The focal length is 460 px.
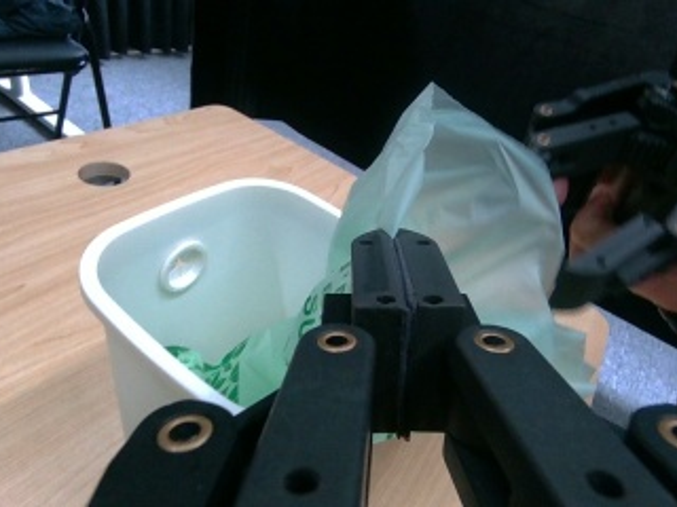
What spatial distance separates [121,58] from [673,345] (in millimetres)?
2496

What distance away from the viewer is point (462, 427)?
71 millimetres

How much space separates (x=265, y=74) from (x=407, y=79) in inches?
19.38

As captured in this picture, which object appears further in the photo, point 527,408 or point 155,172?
point 155,172

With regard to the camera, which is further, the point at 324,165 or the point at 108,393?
the point at 324,165

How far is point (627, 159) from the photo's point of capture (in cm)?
19.8

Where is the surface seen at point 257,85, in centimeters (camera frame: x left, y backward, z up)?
(27.0, -152.3, 55.9)

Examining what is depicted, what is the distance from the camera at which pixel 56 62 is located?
111.4 cm

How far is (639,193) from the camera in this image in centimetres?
20.7

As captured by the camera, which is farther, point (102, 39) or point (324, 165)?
point (102, 39)

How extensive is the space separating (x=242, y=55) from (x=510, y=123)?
821 mm

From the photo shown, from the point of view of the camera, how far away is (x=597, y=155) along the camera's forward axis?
19.2cm

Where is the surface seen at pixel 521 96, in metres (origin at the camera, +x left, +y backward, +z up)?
(-0.470, -1.164, 0.405)

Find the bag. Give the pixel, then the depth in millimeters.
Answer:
(460,170), 133 millimeters

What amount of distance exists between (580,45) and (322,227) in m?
1.10

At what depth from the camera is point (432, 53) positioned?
49.51 inches

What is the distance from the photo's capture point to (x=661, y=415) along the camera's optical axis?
0.177 feet

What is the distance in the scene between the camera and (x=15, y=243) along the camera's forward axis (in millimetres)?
379
